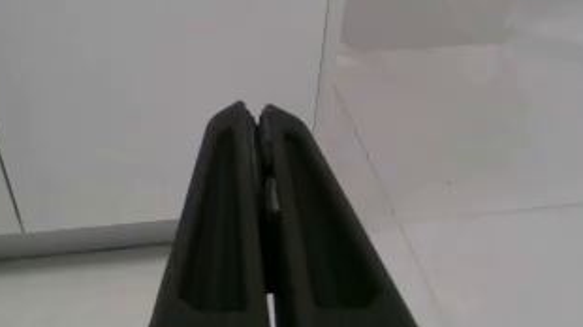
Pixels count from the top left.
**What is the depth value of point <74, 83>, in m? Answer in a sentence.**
From the lens, point <74, 83> is about 0.659 m away.

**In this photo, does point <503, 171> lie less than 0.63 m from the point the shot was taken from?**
No.

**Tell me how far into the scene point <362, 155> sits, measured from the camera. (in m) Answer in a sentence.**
Point <362, 155> is at a depth of 1.071 m.

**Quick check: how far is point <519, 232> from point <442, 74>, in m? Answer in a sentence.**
A string stretched from point <519, 232> to point <442, 74> would measure 0.398 m.

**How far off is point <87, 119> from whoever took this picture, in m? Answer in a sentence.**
In camera coordinates, point <87, 119> has a depth of 0.693 m.

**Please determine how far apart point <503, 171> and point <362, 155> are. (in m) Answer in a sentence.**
The Euclidean distance from point <503, 171> to point <362, 155> measures 0.227 m.

